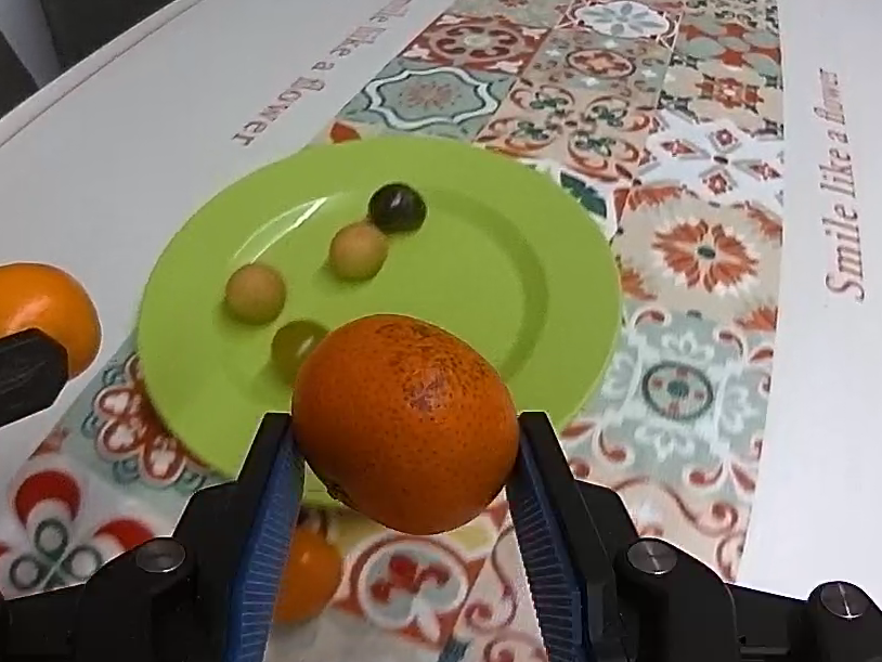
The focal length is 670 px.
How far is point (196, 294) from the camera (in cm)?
31.1
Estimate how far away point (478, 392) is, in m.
0.103
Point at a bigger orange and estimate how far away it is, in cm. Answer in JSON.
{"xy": [403, 415], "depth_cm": 10.0}
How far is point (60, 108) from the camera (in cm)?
50.3
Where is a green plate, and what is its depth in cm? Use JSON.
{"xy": [505, 263], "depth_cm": 32.1}
